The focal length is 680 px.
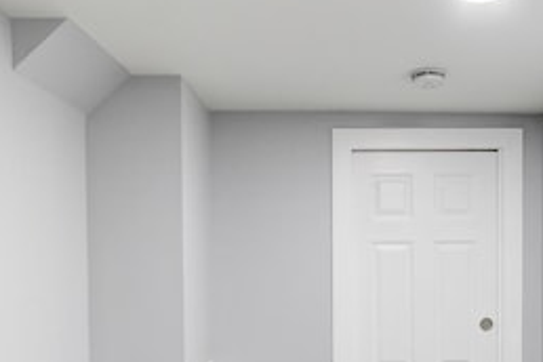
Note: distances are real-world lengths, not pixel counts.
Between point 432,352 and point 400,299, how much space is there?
32 cm

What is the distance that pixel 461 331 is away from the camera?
333 centimetres

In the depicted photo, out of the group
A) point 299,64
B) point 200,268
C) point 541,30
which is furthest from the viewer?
point 200,268

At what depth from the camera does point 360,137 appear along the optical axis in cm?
346

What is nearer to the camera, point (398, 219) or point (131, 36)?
point (131, 36)

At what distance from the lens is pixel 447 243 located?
340 cm

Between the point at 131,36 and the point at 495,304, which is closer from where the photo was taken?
the point at 131,36

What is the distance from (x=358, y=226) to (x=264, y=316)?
662 mm

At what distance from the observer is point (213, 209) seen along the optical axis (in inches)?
137

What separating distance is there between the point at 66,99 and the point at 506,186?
6.71ft

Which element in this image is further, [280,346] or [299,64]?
[280,346]

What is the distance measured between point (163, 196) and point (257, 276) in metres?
0.78

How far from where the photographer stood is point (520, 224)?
3.31 m

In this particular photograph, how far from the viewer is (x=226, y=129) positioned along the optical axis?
3.53m

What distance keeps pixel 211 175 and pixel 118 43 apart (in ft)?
3.43

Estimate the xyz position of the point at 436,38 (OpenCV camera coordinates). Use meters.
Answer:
(0.57, -0.48, 2.38)

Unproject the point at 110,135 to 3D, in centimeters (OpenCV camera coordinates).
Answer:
(-63, -17, 293)

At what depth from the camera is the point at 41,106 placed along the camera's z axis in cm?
255

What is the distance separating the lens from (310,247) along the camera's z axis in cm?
342

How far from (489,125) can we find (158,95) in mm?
1611

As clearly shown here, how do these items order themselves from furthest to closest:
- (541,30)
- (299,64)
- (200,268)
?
(200,268)
(299,64)
(541,30)

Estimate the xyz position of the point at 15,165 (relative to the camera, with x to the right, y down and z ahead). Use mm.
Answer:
(-800, -34, 2342)

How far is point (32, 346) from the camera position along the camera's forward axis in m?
2.36
